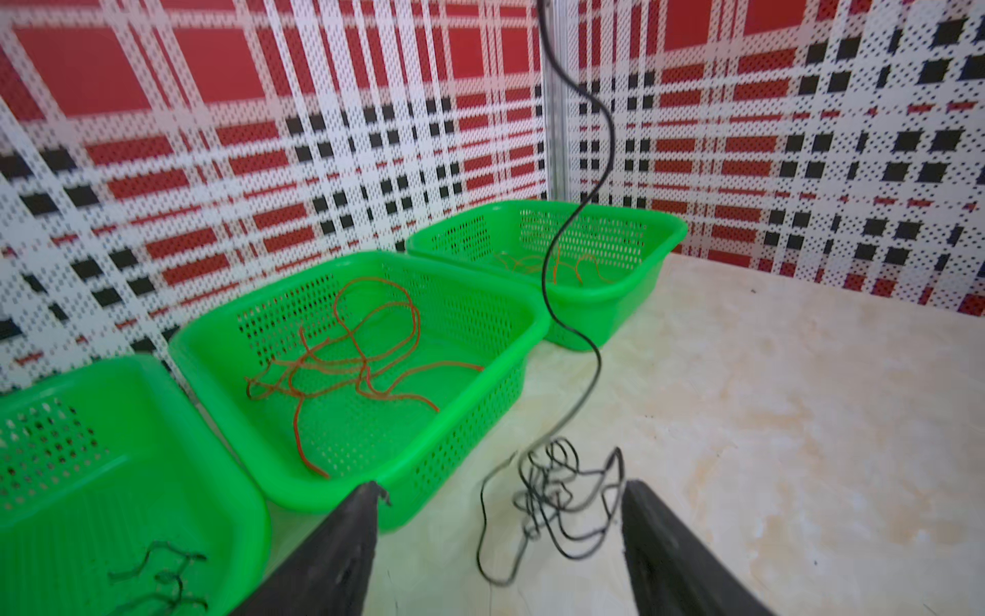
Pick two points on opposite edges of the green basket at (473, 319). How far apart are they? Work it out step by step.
Physical size: about 26.3 cm
Edge pixels: (241, 460), (509, 281)
Apparent size = sqrt((509 - 241)^2 + (460 - 281)^2) = 322 px
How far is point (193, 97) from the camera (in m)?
0.399
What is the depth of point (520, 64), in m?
0.676
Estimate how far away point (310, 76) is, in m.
0.467
